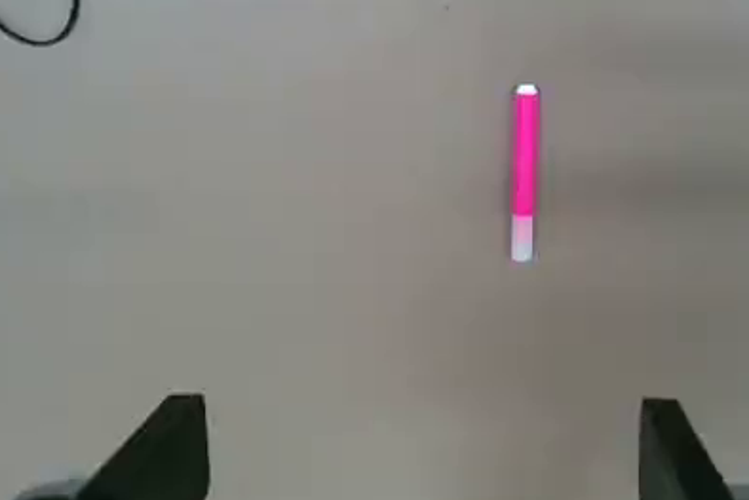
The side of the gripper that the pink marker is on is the right.
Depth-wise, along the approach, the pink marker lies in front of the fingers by 39.1 centimeters.
